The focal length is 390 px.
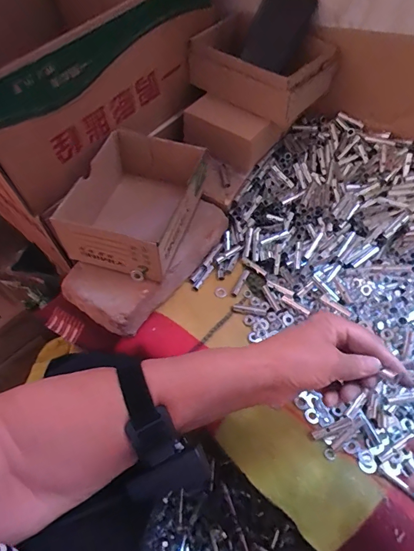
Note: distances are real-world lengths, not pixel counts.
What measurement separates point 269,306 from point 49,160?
347 mm

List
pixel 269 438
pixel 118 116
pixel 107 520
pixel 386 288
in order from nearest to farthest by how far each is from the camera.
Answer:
1. pixel 107 520
2. pixel 269 438
3. pixel 386 288
4. pixel 118 116

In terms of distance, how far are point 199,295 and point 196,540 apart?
13.74 inches

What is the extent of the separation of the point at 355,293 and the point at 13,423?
1.296 feet

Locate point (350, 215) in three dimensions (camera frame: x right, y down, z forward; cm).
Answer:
(20.3, -8.5, 54.6)

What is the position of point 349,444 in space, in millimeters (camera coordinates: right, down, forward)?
(150, 179, 407)

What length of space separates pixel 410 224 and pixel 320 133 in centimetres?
20.8

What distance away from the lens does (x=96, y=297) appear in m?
0.48

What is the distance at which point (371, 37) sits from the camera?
50.3 centimetres

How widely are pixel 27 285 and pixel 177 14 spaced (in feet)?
2.82

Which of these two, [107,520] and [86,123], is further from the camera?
[86,123]

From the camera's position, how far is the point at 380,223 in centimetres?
53.7

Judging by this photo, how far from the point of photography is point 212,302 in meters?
0.53

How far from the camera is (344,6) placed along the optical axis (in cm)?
52.0

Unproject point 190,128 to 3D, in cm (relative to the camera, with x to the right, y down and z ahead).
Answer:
(-2.6, -22.9, 59.9)

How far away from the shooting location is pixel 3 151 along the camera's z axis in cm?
45.5

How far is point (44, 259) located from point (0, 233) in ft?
0.51

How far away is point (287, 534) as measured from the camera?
0.54 m

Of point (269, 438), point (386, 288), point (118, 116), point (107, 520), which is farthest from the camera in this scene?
point (118, 116)

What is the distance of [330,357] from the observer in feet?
1.02

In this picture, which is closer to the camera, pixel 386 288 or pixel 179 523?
pixel 386 288

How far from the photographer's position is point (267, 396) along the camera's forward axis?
324 millimetres

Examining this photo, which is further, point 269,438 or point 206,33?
point 206,33
